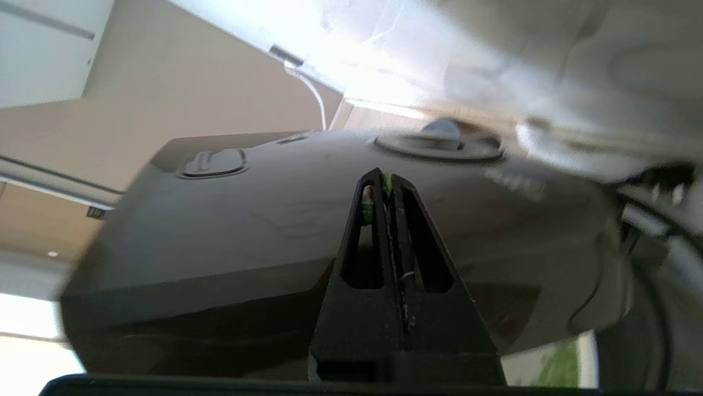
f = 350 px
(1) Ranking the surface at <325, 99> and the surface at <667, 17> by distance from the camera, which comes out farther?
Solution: the surface at <325, 99>
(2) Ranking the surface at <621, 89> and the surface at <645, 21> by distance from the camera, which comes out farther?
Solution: the surface at <621, 89>
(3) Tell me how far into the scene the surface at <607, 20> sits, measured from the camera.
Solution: roughly 23.8 centimeters
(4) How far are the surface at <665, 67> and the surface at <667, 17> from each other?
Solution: roughly 5.1 centimeters
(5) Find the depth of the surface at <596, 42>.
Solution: roughly 26.3 centimeters
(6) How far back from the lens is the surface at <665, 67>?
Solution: roughly 25.0 centimeters
